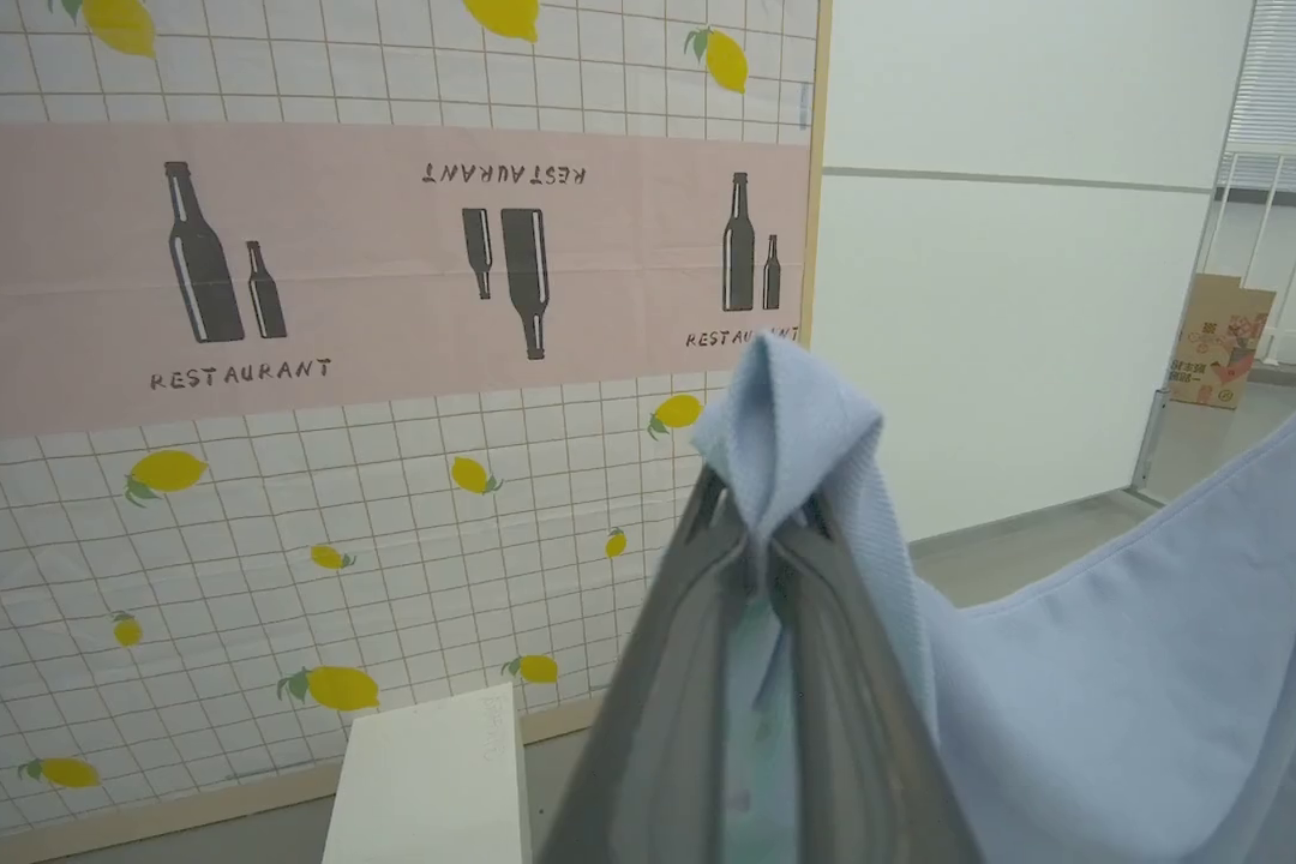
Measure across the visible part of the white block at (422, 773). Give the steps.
Real size ≈ 24.4 cm
Endpoints: (341, 773), (525, 773)
Apparent size = 525 - 341 = 184 px
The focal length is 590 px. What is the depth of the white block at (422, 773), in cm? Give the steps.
Distance = focal length × real size / apparent size = 590 × 24.4 / 184 = 78.2 cm
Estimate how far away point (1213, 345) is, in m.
2.315
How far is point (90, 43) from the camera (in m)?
0.485
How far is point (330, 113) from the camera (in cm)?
57.4
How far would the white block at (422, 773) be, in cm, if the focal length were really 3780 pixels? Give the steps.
Distance = focal length × real size / apparent size = 3780 × 24.4 / 184 = 501.3 cm
